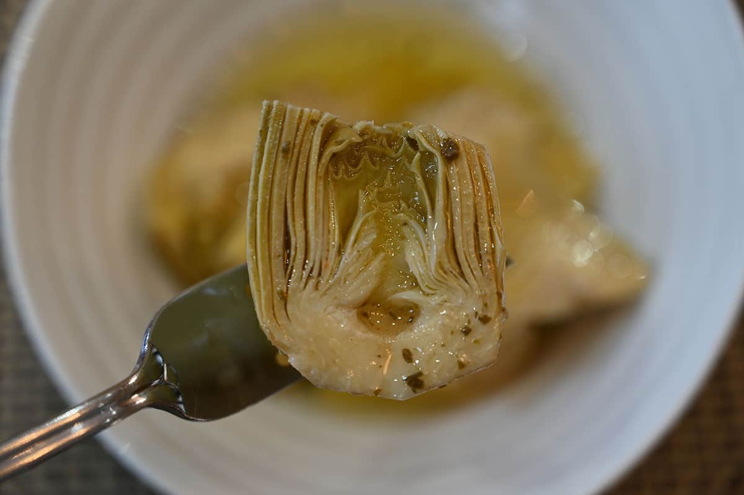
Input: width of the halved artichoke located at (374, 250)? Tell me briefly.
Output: The real-world width of the halved artichoke located at (374, 250) is close to 3.9 centimetres.
